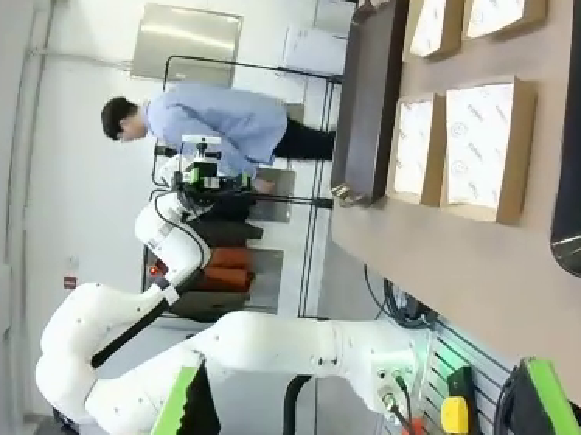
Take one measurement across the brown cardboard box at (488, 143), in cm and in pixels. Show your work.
Physical size: about 14.5 cm
Edge pixels: (485, 220), (491, 83)
Size in pixels = sqrt((491 - 485)^2 + (220 - 83)^2) = 137 px
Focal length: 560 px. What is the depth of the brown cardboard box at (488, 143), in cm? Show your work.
Distance = focal length * physical size / size in pixels = 560 * 14.5 / 137 = 59.3 cm
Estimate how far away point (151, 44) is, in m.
4.05
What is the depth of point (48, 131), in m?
3.87
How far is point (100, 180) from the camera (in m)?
4.03
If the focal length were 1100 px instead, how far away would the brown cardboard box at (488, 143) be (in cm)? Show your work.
Distance = focal length * physical size / size in pixels = 1100 * 14.5 / 137 = 116.4 cm
